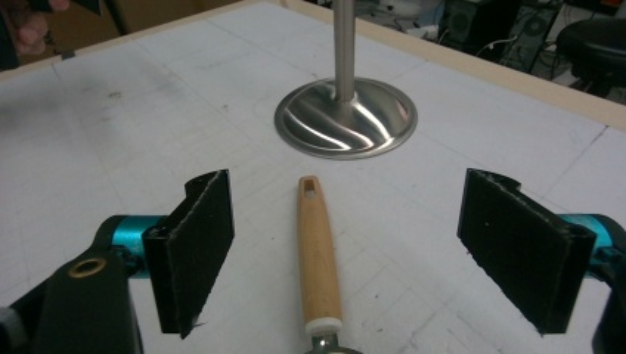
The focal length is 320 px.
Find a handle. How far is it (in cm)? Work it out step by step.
Location: (318, 269)
Opposite edges: (300, 257), (333, 254)
Apparent size = √((333 − 300)² + (257 − 254)²) = 33 px
True size ≈ 2.0 cm
Distance from the camera = focal length × true size ÷ apparent size = 320 × 2.0 ÷ 33 = 19.4 cm
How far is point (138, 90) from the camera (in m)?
0.41
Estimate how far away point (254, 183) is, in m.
0.27
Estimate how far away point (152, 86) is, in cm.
41.2
